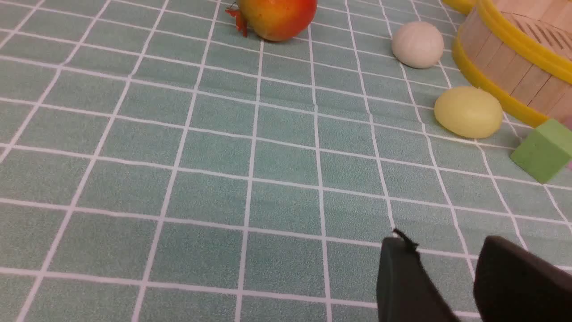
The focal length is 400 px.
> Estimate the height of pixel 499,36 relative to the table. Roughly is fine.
55 millimetres.
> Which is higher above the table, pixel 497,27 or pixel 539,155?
Pixel 497,27.
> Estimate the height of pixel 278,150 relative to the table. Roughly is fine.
0 millimetres.
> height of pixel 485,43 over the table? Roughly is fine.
41 millimetres.
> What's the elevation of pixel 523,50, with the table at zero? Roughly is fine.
59 millimetres.
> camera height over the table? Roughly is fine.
204 millimetres.
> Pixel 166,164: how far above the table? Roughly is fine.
0 millimetres.
